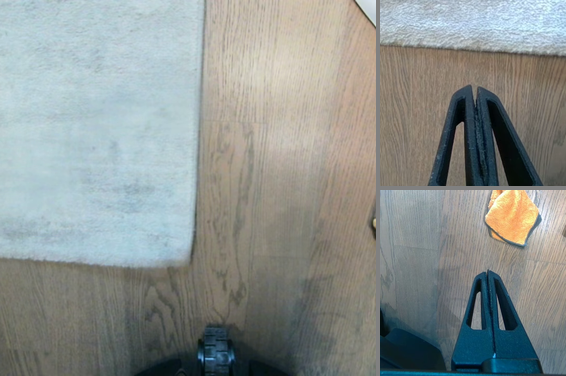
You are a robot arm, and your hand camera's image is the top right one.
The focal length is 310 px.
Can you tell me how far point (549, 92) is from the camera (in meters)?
0.517

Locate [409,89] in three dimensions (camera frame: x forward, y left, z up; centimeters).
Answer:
(50.7, 10.5, 0.6)

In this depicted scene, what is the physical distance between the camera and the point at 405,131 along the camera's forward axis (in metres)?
0.534

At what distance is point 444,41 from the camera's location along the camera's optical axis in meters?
0.471

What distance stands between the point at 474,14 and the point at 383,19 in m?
0.133

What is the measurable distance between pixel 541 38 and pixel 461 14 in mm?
122

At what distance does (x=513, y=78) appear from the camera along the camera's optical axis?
508mm

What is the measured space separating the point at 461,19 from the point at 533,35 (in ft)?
0.347

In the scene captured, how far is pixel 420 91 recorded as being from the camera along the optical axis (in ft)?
1.671

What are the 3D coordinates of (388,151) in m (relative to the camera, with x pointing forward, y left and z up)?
(0.547, 0.153, -0.105)

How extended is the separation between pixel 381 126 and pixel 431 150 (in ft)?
0.324

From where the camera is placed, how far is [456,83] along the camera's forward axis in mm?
508

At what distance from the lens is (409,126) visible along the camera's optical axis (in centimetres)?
53.1

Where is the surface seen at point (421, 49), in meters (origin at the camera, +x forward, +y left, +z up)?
(0.486, 0.081, 0.067)

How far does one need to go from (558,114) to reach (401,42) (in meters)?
0.280

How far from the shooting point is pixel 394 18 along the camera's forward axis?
1.505 feet

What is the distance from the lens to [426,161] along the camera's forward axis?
55.9 cm
